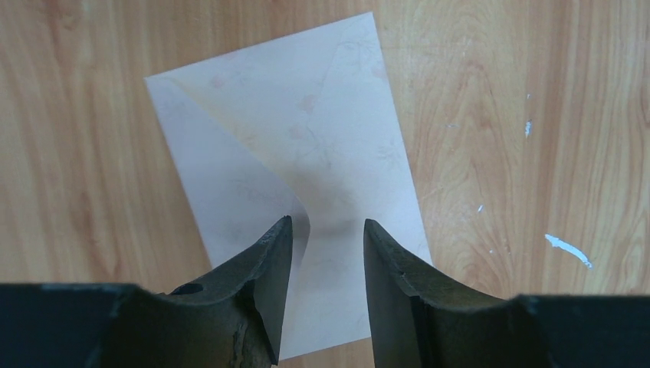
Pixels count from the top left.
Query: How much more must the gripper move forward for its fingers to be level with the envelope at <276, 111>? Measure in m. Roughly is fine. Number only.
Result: 0.05
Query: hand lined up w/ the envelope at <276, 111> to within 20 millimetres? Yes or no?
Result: no
